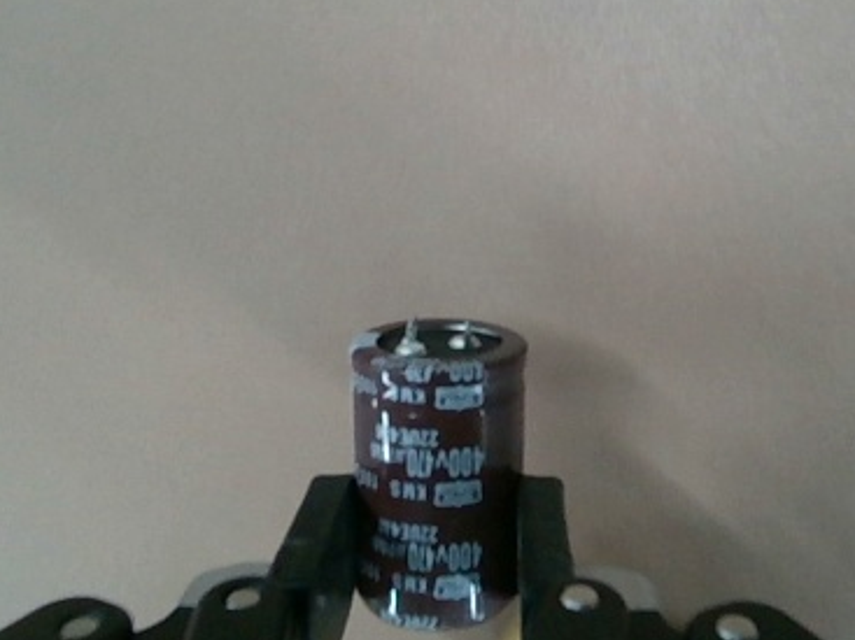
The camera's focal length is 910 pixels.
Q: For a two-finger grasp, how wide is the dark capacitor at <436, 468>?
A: That'd be about 0.027m.
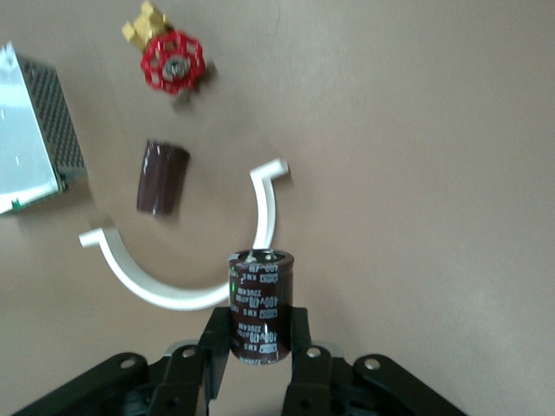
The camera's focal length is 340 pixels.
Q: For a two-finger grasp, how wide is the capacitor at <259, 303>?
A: That'd be about 0.028m.
